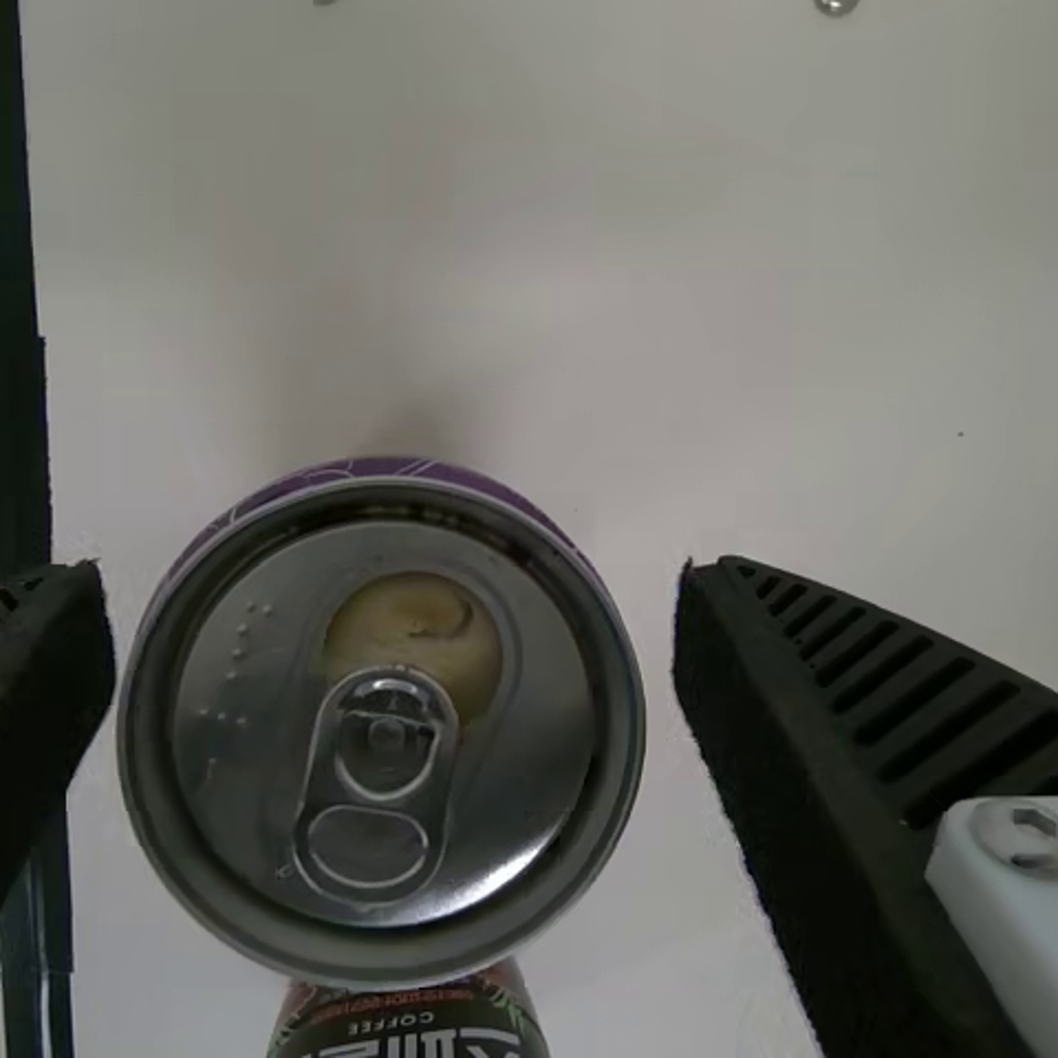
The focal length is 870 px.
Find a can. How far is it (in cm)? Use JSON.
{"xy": [382, 721], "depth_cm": 9.0}
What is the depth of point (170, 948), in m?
0.244
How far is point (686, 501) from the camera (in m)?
0.244
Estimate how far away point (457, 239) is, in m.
0.233
